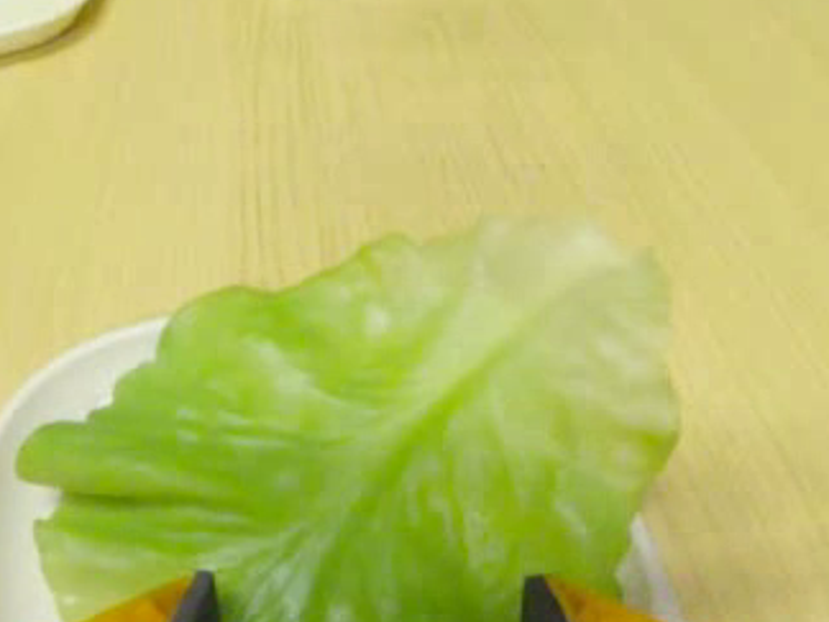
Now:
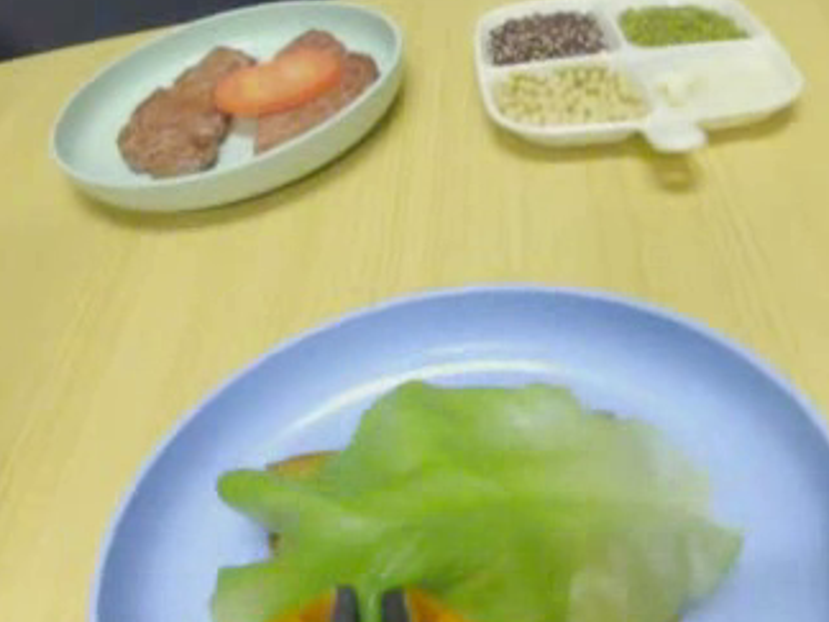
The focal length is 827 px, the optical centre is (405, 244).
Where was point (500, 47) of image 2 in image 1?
out of view
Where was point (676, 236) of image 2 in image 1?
out of view
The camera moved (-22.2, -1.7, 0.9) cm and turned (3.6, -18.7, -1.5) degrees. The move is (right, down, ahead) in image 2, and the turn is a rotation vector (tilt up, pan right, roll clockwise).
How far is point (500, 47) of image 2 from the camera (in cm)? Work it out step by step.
Match in image 1: out of view, so can't triangulate
Depth by eye ~ 46.1 cm
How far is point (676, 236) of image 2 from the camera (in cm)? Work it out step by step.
Match in image 1: out of view, so can't triangulate
Depth by eye ~ 32.1 cm
